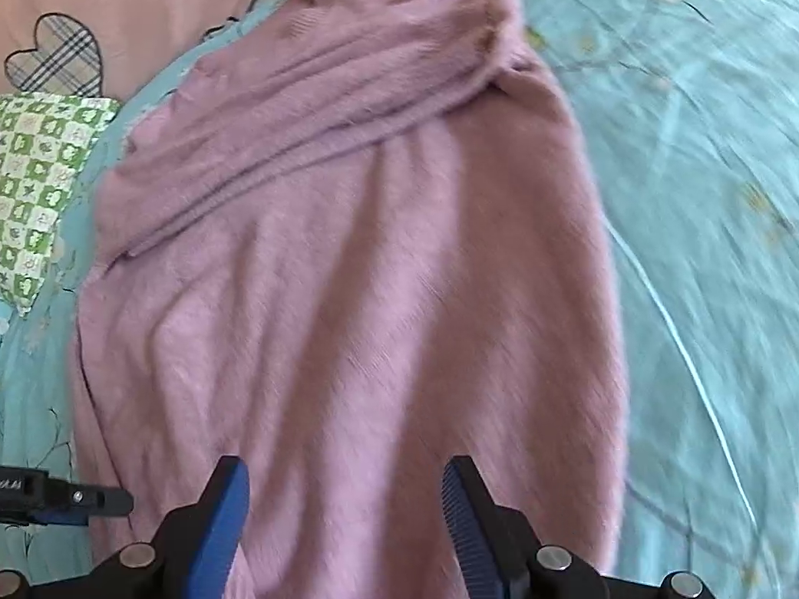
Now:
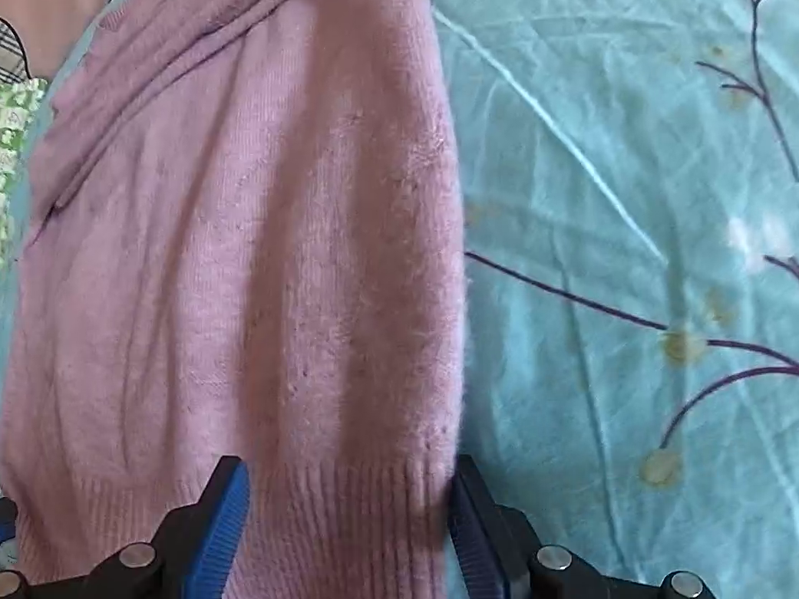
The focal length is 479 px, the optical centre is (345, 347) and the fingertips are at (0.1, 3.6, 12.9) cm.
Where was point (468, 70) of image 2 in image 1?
[636, 303]
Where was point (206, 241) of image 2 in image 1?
[358, 391]
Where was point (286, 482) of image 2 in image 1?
out of view
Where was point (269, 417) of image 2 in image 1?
[413, 572]
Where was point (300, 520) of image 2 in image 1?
out of view
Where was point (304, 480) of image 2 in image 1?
out of view
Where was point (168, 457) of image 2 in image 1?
[295, 585]
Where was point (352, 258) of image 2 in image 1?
[529, 471]
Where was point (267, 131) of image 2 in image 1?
[420, 285]
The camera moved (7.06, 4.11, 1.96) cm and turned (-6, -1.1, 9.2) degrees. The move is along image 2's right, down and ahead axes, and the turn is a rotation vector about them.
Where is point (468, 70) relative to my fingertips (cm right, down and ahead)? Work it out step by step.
In image 1: (636, 303)
Lens distortion: too large to triangulate
Depth by eye ≈ 13.6 cm
Right of the camera ≈ 4.1 cm
Down from the camera ≈ -9.2 cm
From the fingertips = (right, down, depth) - fingertips = (4.1, -9.2, 13.6) - (0.1, 3.6, 12.9) = (4.0, -12.8, 0.7) cm
Between the fingers? no
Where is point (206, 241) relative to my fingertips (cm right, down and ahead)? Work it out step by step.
In image 1: (358, 391)
Lens distortion: small
With the camera's turn undone = (358, 391) rotated by (6, 1.1, -9.2) degrees = (370, 338)
Shift in x = 370 - 206 = 164 px
Pixels from centre = 370 - 345 = 25 px
Depth = (focal length · move right - pixels from centre · move ahead) / shift = (479 · 7.06 - 25 · 1.96) / 164 = (3381.74 - 49) / 164 = 3332.74 / 164 = 20.3 cm
Right of the camera ≈ -6.2 cm
Down from the camera ≈ -4.7 cm
From the fingertips = (right, down, depth) - fingertips = (-6.2, -4.7, 20.3) - (0.1, 3.6, 12.9) = (-6.3, -8.3, 7.4) cm
Between the fingers? no
